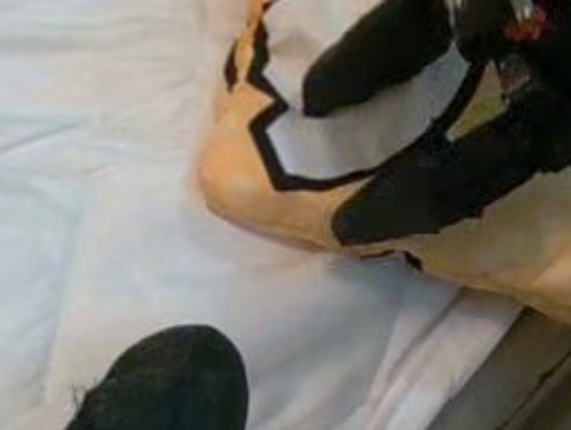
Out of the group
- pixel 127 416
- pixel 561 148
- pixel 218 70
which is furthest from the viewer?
pixel 218 70

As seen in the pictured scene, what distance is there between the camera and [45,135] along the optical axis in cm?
29.4

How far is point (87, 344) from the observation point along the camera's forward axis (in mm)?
253

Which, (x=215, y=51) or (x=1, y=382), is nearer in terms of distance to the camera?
(x=1, y=382)

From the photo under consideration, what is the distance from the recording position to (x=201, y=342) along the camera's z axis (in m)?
0.096

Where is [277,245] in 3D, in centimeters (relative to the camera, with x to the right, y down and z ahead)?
(-0.2, 1.1, 28.6)

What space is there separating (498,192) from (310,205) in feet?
0.206

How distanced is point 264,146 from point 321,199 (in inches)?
1.03

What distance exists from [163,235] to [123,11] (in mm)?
101

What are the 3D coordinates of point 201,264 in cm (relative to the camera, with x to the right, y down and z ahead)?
(-2.6, 1.6, 27.5)

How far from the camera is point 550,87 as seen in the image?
23.1 centimetres

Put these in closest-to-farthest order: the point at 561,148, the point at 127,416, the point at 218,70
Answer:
1. the point at 127,416
2. the point at 561,148
3. the point at 218,70

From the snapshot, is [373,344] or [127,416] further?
[373,344]

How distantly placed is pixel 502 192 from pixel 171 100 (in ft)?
0.407

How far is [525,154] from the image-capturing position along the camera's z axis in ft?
0.804

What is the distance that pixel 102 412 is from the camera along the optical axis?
80mm

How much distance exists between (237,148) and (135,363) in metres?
0.203

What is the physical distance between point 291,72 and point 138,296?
92 millimetres

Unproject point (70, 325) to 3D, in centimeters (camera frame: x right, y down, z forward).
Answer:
(-6.2, 3.3, 25.5)

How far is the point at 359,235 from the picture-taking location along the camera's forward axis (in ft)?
0.886

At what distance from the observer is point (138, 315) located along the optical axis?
26.1 centimetres

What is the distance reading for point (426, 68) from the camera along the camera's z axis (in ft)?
0.901
